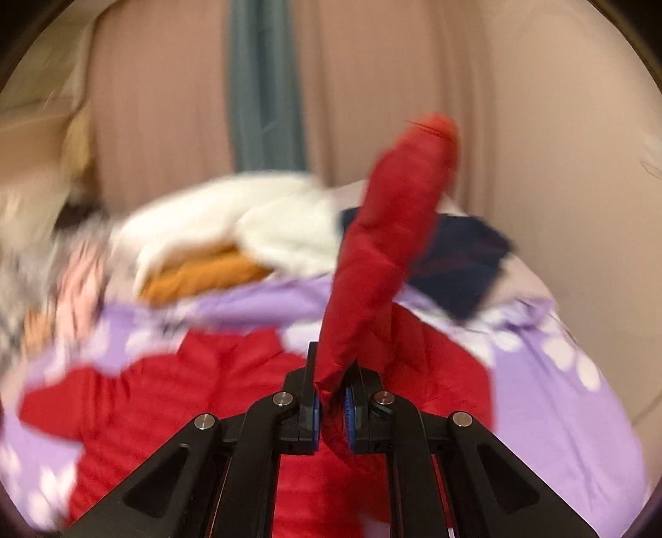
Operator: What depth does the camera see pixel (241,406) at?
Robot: 318 mm
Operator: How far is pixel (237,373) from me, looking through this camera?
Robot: 382 mm
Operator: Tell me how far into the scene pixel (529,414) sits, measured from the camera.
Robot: 263 mm
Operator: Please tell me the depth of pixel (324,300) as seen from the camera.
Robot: 470 mm
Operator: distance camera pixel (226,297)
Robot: 503 mm
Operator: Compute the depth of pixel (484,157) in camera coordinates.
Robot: 1051 mm
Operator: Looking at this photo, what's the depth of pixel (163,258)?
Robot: 482 mm
